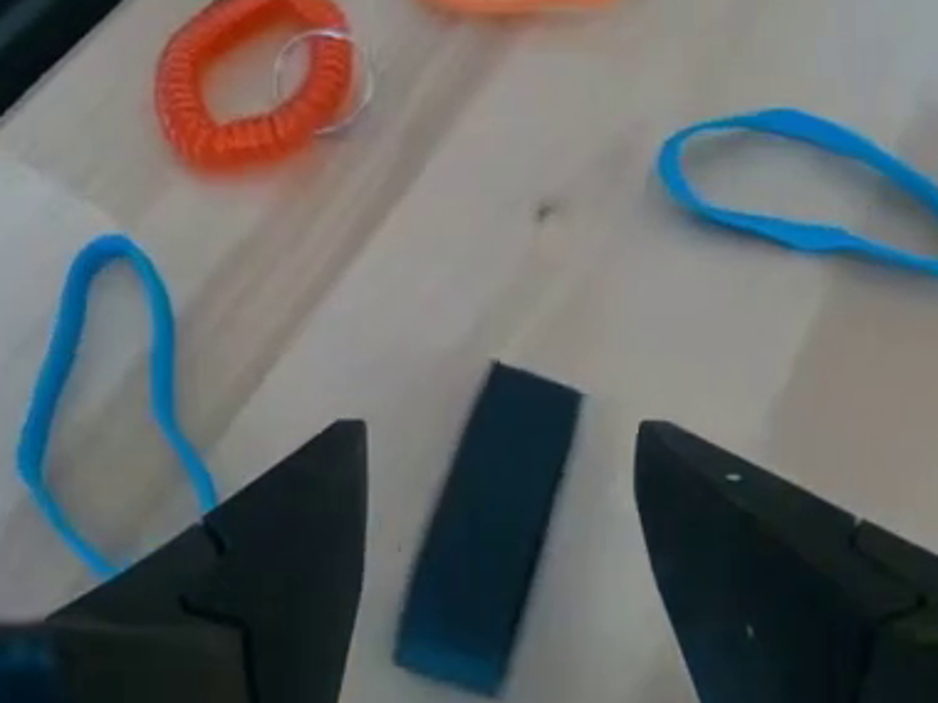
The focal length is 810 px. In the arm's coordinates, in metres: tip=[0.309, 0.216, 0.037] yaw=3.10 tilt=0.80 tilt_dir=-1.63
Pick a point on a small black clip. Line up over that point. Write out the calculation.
Small black clip: pixel (491, 516)
Where the gripper would land: (493, 510)
Error right in the image ≈ -0.001 m
Error up in the image ≈ -0.001 m
Image right, in the arm's axes = (cos(yaw), sin(yaw)) = (cos(3.10), sin(3.10)) = (-0.999, 0.042)
Image up, in the arm's axes = (-sin(yaw), cos(yaw)) = (-0.042, -0.999)
Move = error right × image right + error up × image up = -0.001 × (-0.999, 0.042) + (-0.001) × (-0.042, -0.999) = (0.001, 0.001) m
Goal = tip + move = (0.309, 0.216) + (0.001, 0.001) = (0.310, 0.217) m
Distance to move = √(0.001² + 0.001²) = 0.001 m
Already lined up (within 0.02 m)? 0.001 < 0.02, so yes
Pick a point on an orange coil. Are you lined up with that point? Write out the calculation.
Orange coil: pixel (256, 63)
Where the gripper would land: (493, 510)
Error right in the image ≈ -0.056 m
Error up in the image ≈ 0.111 m
Image right, in the arm's axes = (cos(yaw), sin(yaw)) = (cos(3.10), sin(3.10)) = (-0.999, 0.042)
Image up, in the arm's axes = (-sin(yaw), cos(yaw)) = (-0.042, -0.999)
Move = error right × image right + error up × image up = -0.056 × (-0.999, 0.042) + 0.111 × (-0.042, -0.999) = (0.051, -0.113) m
Goal = tip + move = (0.309, 0.216) + (0.051, -0.113) = (0.360, 0.103) m
Distance to move = √(0.051² + (-0.113)²) = 0.124 m
Lined up (within 0.02 m)? 0.124 ≥ 0.02, so no
